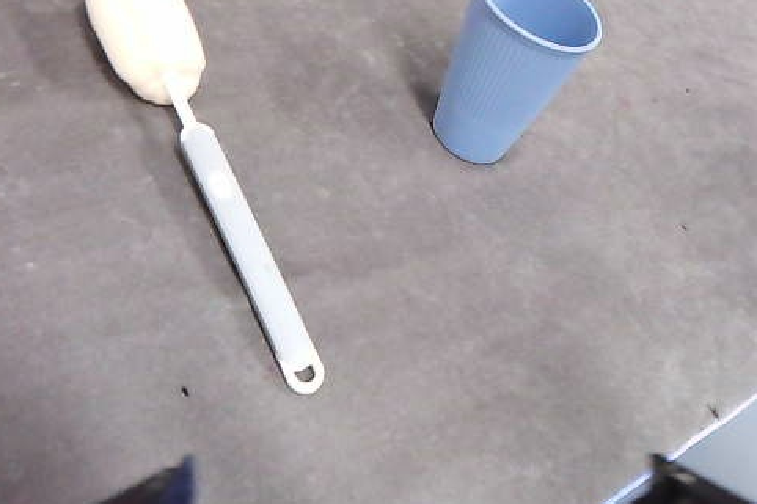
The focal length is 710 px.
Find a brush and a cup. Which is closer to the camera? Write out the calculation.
Brush: pixel (214, 179), depth ~ 38.3 cm
Cup: pixel (512, 62), depth ~ 42.2 cm
Depths: 38.3 < 42.2
Closer to the camera: brush
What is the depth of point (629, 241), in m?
0.511
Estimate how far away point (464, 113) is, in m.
0.465
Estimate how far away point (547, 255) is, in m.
0.472
